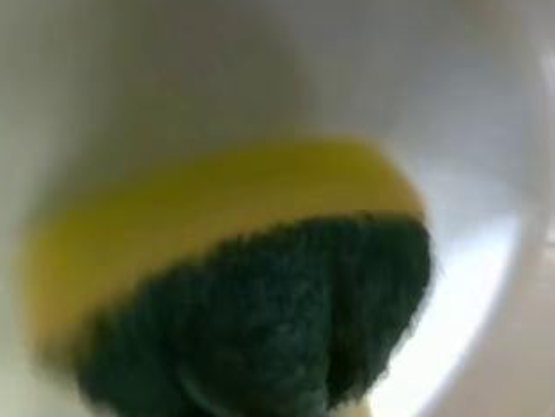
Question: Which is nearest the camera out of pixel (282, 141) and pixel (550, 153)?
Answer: pixel (282, 141)

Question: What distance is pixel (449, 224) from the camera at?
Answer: roughly 12.4 centimetres

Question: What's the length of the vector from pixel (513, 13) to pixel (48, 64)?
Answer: roughly 8.0 centimetres

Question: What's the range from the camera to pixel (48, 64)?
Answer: roughly 7.9 centimetres

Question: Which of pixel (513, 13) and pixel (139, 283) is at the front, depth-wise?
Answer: pixel (139, 283)

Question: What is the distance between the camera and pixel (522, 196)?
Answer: roughly 12.9 centimetres

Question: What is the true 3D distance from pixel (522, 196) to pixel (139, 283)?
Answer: roughly 8.9 centimetres

